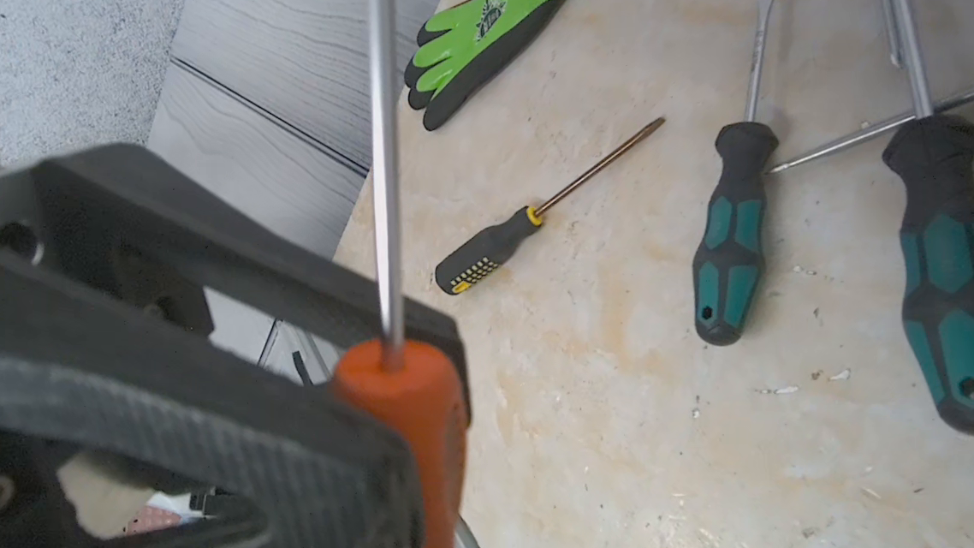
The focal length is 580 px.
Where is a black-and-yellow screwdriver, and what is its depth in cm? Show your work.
Position in the image: (481, 255)
Endpoints: (439, 287), (663, 118)
Apparent span = √((663 - 439)² + (287 - 118)²) = 281 px
Real span ≈ 18.5 cm
Distance = focal length · real span / apparent span = 580 · 18.5 / 281 = 38.2 cm
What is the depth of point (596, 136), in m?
0.374
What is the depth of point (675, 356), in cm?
30.0
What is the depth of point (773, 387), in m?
0.260
